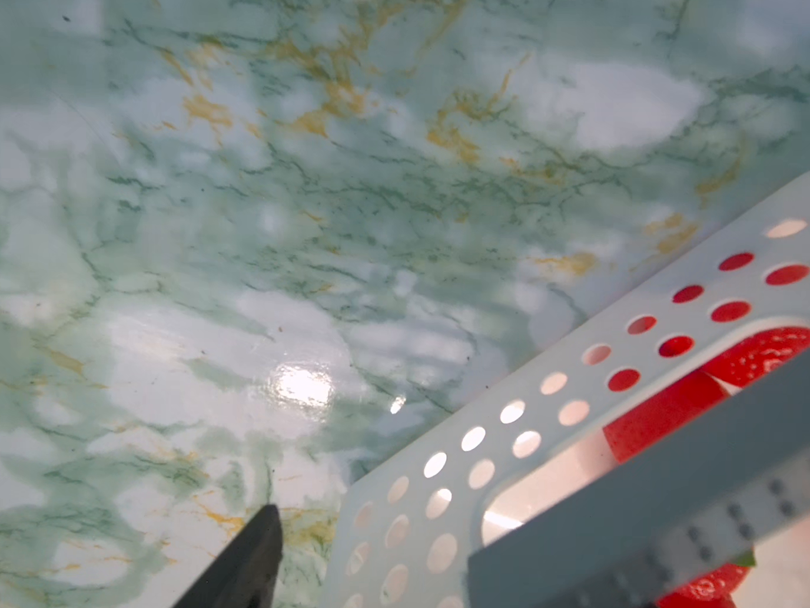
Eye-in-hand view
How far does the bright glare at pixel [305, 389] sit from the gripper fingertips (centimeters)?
6.4
